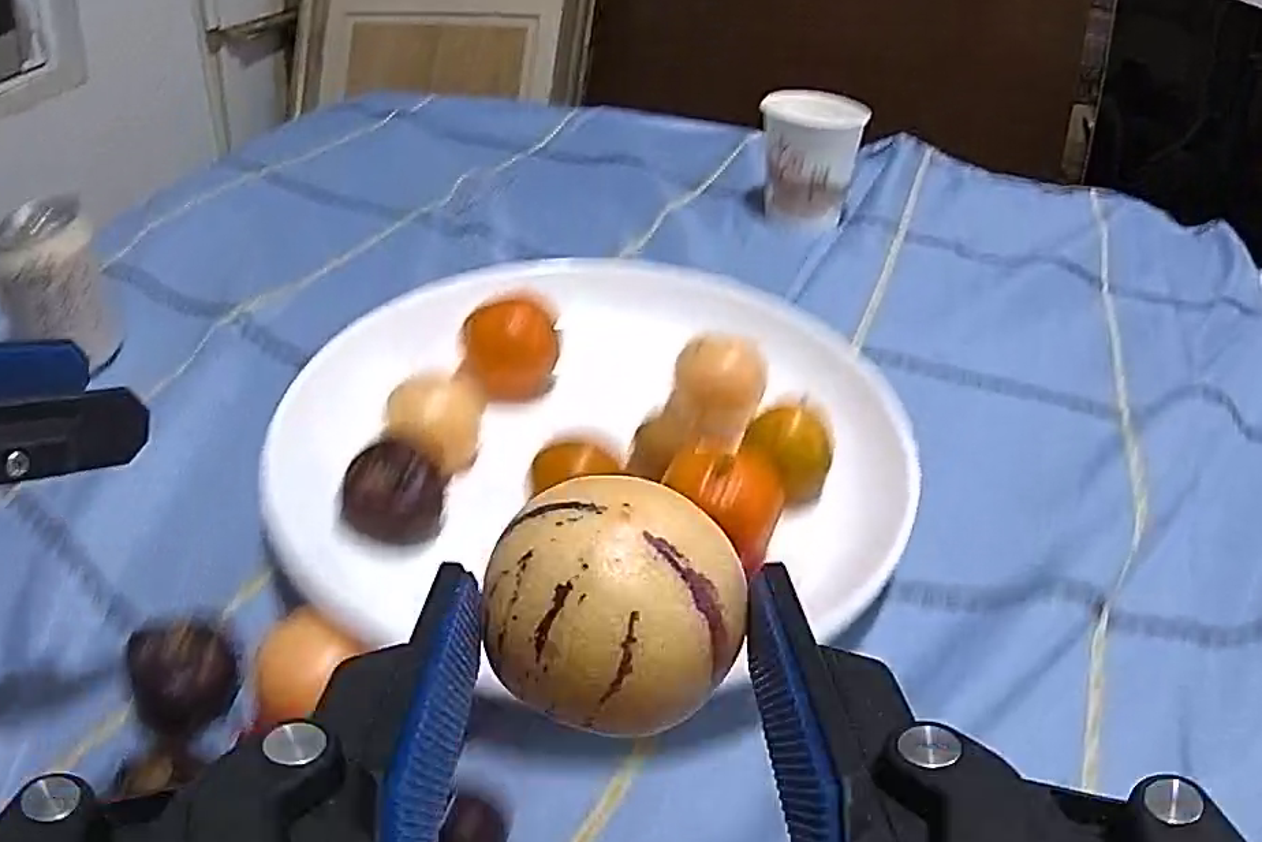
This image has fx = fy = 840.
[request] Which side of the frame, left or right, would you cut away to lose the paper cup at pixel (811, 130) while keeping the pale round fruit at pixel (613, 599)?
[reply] right
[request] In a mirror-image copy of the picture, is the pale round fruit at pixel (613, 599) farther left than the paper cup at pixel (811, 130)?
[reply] no
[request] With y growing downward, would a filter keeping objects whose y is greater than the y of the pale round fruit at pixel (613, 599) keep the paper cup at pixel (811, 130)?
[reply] no
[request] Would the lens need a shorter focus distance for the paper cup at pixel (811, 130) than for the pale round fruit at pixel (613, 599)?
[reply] no
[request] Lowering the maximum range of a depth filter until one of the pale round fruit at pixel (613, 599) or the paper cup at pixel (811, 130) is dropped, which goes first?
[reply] the paper cup
